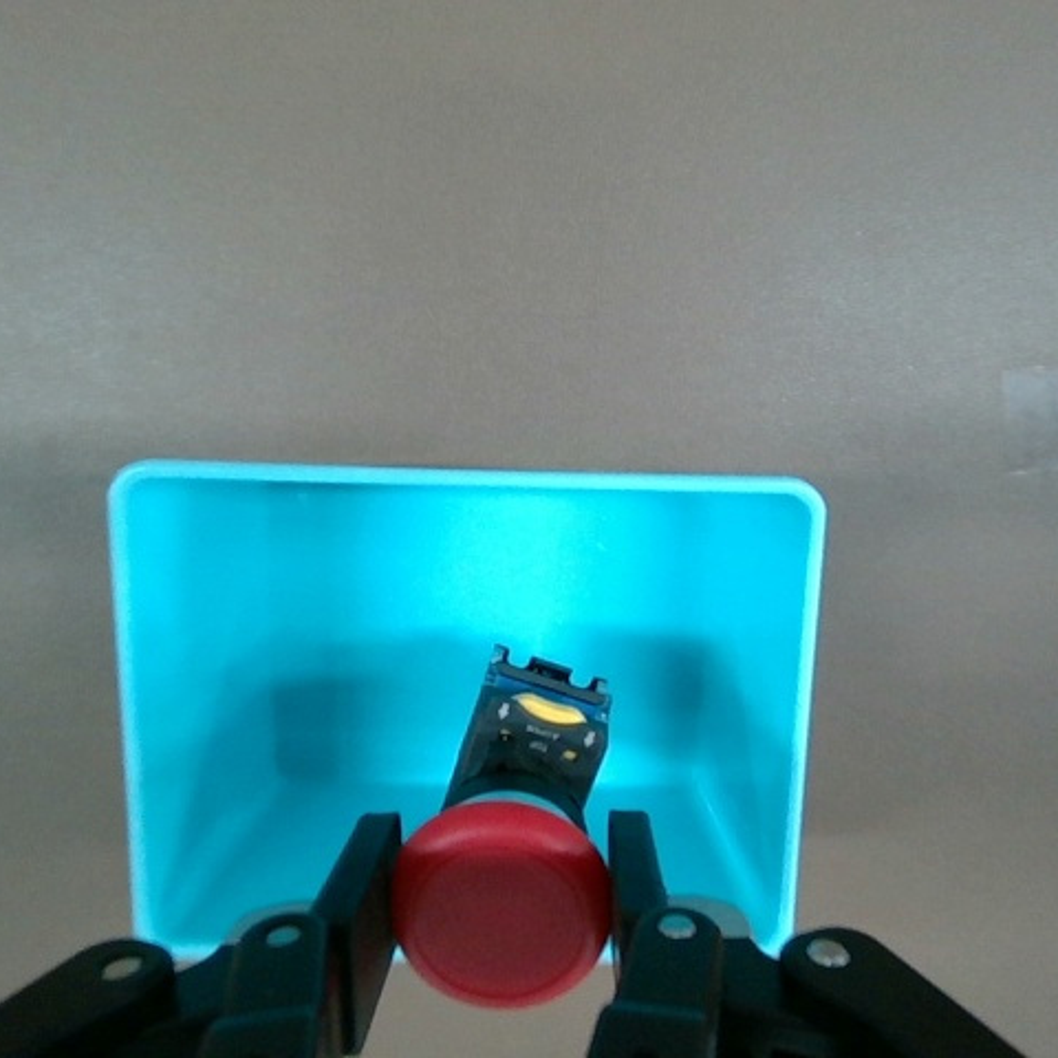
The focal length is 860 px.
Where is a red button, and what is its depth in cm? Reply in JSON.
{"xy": [499, 880], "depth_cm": 14.1}
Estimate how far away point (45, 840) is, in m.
0.253
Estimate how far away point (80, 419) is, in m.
0.233
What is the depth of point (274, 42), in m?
0.219
